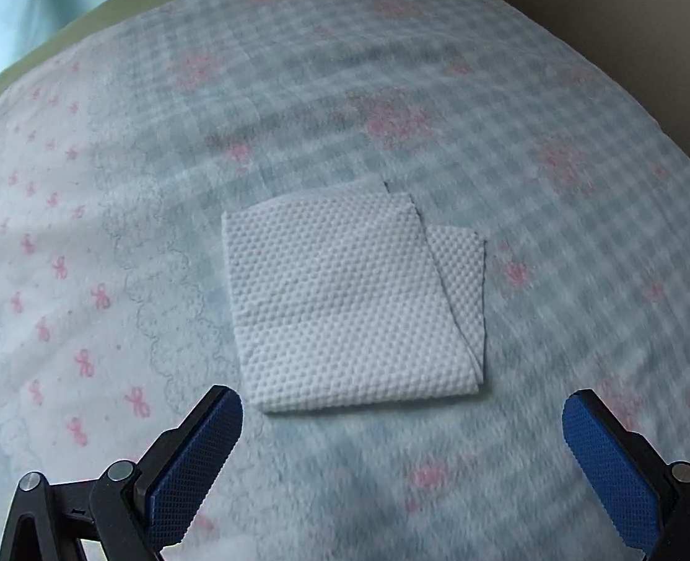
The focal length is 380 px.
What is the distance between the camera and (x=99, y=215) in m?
0.194

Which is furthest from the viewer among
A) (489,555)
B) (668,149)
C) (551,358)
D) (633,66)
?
(633,66)

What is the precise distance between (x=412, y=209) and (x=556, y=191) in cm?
9.2

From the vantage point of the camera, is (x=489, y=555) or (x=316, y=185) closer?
(x=489, y=555)

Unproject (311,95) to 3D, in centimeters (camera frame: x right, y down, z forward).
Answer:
(-2.4, -11.6, 22.2)

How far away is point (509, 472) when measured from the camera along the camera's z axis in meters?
0.146

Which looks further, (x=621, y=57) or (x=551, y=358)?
(x=621, y=57)

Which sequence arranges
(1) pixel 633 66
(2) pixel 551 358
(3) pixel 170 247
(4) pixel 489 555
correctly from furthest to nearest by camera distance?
(1) pixel 633 66, (3) pixel 170 247, (2) pixel 551 358, (4) pixel 489 555

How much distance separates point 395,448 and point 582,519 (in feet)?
0.344

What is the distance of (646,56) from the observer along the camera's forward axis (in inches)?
11.72

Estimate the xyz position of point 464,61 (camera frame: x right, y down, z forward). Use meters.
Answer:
(0.082, -0.161, 0.237)

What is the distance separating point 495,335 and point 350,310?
0.227ft

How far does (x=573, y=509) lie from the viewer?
0.136m

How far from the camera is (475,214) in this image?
0.629ft

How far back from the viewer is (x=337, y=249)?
0.178 meters

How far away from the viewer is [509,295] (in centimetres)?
17.5

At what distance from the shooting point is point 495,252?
0.184 meters

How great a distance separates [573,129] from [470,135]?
0.273ft

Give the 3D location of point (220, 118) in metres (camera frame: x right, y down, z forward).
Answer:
(-0.081, -0.100, 0.216)

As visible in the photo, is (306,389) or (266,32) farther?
(266,32)

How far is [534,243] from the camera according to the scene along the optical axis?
0.608 feet

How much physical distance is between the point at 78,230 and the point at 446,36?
291 mm

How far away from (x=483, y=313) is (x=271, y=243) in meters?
0.106
